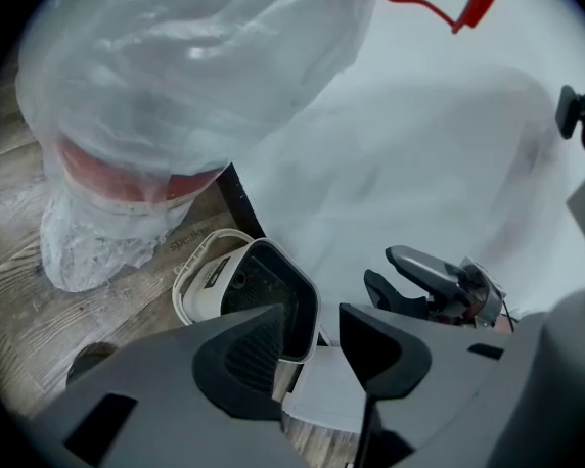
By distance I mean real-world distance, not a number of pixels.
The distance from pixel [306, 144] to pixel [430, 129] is 250mm.
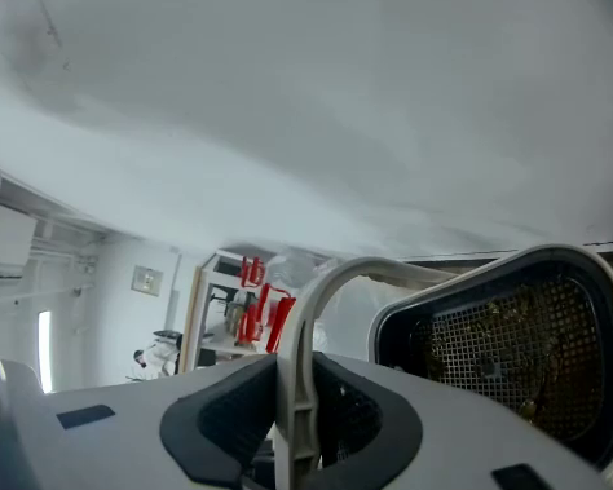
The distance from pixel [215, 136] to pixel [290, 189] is 160mm.
